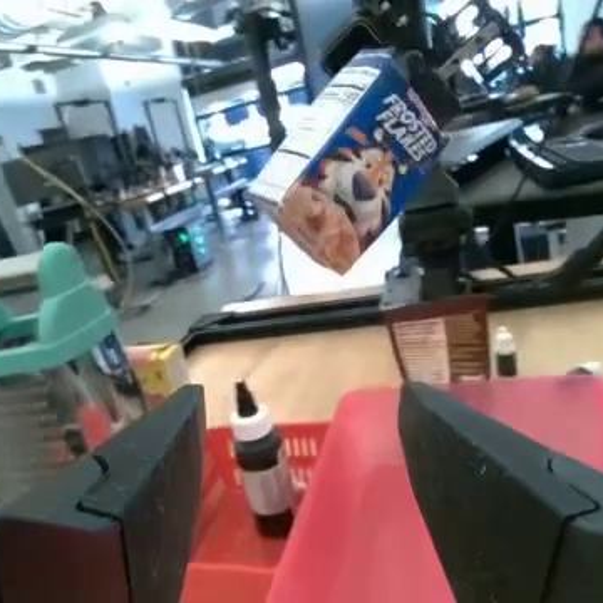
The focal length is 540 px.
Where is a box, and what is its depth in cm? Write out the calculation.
Position in the image: (354, 134)
Endpoints: (304, 111), (409, 205)
Apparent span = √((409 − 304)² + (205 − 111)²) = 141 px
Physical span ≈ 9.1 cm
Distance from the camera = focal length × physical span / apparent span = 540 × 9.1 / 141 = 34.9 cm
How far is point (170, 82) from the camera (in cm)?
528.2
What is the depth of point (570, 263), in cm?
63.5
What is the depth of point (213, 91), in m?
5.18
